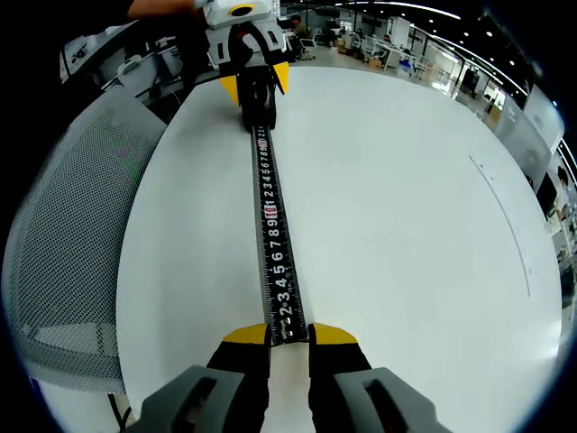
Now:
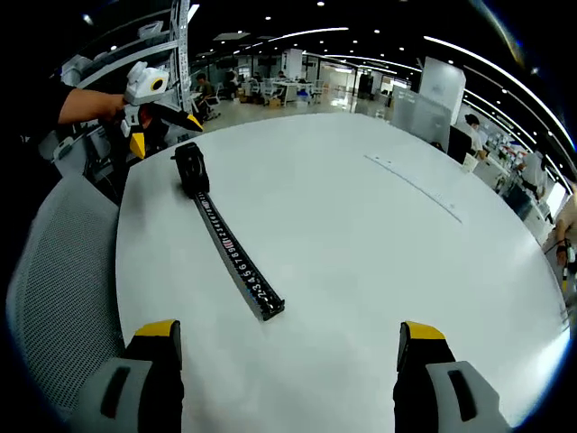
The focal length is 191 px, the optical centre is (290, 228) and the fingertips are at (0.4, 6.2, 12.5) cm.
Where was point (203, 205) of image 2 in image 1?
[258, 143]
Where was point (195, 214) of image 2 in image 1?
[244, 154]
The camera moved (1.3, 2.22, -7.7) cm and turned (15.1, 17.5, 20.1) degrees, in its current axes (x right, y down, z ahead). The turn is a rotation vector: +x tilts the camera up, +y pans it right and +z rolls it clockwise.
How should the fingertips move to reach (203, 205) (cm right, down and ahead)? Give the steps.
Same point in image 1: (258, 143)
Lens distortion: too large to triangulate
Depth ~ 27.6 cm
Right of the camera ~ -13.7 cm
Down from the camera ~ -3.7 cm
From the fingertips = (right, down, depth) - fingertips = (-13.7, -3.7, 27.6) - (0.4, 6.2, 12.5) = (-14.1, -9.9, 15.1) cm
Is that point where the fingertips would close? no
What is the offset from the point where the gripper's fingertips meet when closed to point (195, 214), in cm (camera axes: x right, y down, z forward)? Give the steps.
Same point in image 1: (244, 154)
Lens distortion: too large to triangulate
Depth ~ 27.2 cm
Right of the camera ~ -14.9 cm
Down from the camera ~ -2.3 cm
From the fingertips = (right, down, depth) - fingertips = (-14.9, -2.3, 27.2) - (0.4, 6.2, 12.5) = (-15.3, -8.5, 14.7) cm
Is that point where the fingertips would close? no
